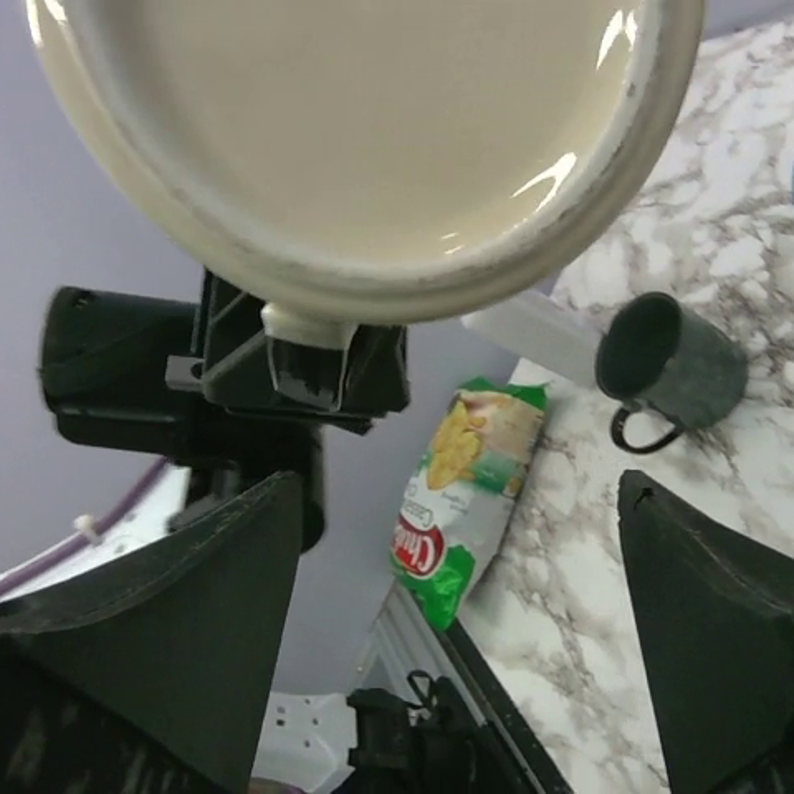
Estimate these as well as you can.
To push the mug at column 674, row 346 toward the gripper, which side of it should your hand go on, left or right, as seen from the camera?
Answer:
right
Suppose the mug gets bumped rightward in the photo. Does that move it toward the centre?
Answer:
no
